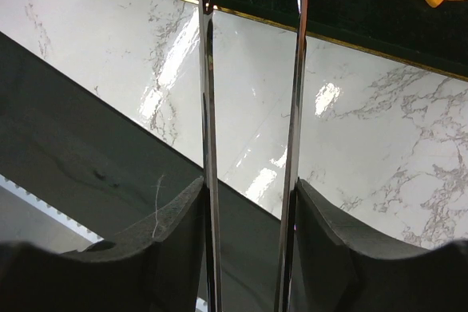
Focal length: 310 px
Prompt: Should someone behind the camera, looking the same way, grab the black tray near (460, 40) with their right or left hand if they want to reach across their body?
Response: left

Prompt: To slip past the black tray near (460, 40) without contact, should the gripper travel along the left or right part of the frame?
Response: left

